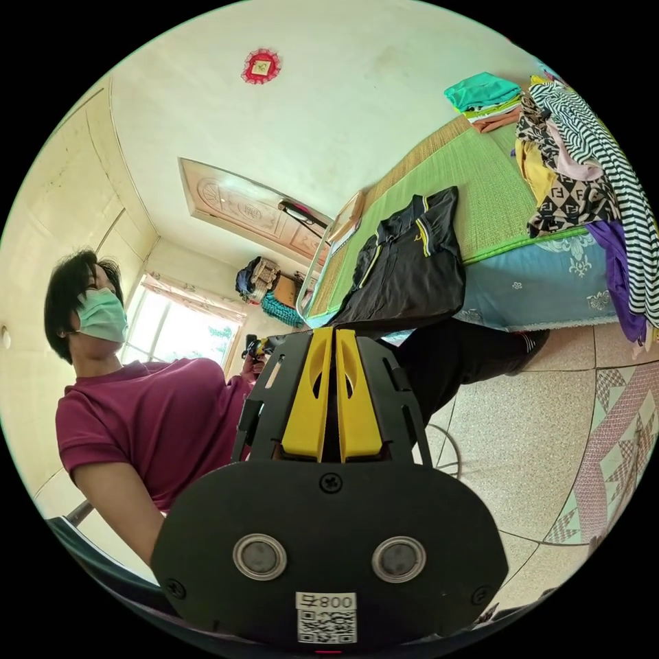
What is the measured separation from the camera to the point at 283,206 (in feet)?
4.480

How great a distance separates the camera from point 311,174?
3.447 feet

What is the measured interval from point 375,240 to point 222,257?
9.162ft

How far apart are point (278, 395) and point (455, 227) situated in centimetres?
51.9

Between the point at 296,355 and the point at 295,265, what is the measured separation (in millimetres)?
2488

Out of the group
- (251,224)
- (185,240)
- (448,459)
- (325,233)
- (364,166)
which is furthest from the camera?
(185,240)

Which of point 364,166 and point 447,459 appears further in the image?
point 364,166

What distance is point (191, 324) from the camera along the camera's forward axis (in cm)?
266.2

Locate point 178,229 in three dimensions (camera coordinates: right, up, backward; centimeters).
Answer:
(-218.3, 153.7, -203.3)

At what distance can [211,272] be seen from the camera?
2.662 metres

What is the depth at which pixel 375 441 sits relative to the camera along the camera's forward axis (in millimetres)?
61

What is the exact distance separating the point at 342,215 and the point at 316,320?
82.2 centimetres

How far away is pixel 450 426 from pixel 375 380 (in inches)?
31.62

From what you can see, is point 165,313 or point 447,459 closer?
point 447,459

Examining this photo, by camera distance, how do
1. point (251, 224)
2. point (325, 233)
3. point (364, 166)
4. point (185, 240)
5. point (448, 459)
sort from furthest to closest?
point (185, 240) → point (251, 224) → point (325, 233) → point (364, 166) → point (448, 459)

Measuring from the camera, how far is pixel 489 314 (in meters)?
0.378

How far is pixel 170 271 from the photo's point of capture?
7.791 ft

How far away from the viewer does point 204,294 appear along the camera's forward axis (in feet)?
8.423

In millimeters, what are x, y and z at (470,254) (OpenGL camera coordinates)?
(287, 162, -302)

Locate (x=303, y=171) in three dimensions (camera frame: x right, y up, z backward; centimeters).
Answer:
(-16.7, 112.9, -103.3)

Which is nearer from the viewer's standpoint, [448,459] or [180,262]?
[448,459]

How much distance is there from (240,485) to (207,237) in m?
3.000

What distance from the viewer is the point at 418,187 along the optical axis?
57.1 centimetres
